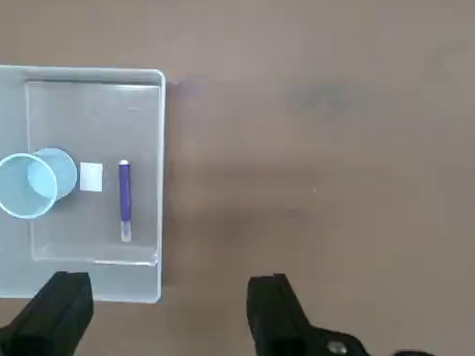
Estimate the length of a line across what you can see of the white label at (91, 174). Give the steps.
True size ≈ 4.5 cm
Opposite edges: (91, 163), (91, 190)
Size in pixels = 190 - 163 = 27 px
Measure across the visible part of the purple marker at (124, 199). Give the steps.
True size ≈ 13.6 cm
Opposite edges: (124, 160), (126, 241)
Size in pixels = √((126 - 124)² + (241 - 160)²) = 81 px
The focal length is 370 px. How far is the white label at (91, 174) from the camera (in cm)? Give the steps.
Distance = focal length × true size / size in pixels = 370 × 4.5 / 27 = 61.7 cm
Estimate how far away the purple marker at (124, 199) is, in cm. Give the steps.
Distance = focal length × true size / size in pixels = 370 × 13.6 / 81 = 62.1 cm
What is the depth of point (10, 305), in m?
0.63
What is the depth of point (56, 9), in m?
0.55
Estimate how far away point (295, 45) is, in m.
0.56
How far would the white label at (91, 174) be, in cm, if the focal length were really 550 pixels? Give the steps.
Distance = focal length × true size / size in pixels = 550 × 4.5 / 27 = 91.7 cm
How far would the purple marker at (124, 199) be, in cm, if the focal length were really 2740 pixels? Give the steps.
Distance = focal length × true size / size in pixels = 2740 × 13.6 / 81 = 460.0 cm
